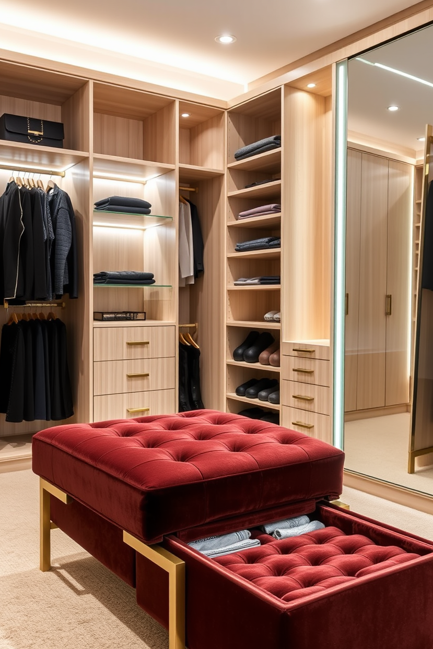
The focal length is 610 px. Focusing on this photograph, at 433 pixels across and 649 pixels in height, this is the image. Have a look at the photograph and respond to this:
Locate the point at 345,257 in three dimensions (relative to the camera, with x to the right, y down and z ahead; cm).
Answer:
(77, -40, 367)

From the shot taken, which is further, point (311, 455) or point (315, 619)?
point (311, 455)

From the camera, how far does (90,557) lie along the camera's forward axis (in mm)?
2544

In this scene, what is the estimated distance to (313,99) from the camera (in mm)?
4140

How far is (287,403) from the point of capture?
401cm

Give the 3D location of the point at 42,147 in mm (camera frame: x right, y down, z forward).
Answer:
(-1078, -1095, 3838)

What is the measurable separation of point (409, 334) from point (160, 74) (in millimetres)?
2679

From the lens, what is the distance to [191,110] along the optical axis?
453 centimetres

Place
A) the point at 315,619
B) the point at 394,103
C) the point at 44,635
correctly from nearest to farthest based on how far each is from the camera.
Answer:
the point at 315,619
the point at 44,635
the point at 394,103

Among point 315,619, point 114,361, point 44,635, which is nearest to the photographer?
point 315,619

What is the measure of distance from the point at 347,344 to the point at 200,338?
1537mm

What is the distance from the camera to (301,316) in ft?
13.3

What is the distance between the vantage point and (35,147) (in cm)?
380

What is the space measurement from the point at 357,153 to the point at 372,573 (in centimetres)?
268

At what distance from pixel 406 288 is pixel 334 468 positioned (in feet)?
4.97

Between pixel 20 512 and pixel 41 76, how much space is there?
8.61 feet

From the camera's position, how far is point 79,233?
13.4 feet

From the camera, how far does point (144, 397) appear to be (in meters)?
4.21

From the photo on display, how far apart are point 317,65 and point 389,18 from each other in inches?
19.3

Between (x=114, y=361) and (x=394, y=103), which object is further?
(x=114, y=361)

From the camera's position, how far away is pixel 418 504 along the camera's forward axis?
3181mm

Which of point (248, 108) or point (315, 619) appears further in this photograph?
point (248, 108)

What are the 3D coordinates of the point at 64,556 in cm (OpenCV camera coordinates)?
(-64, 97, 255)
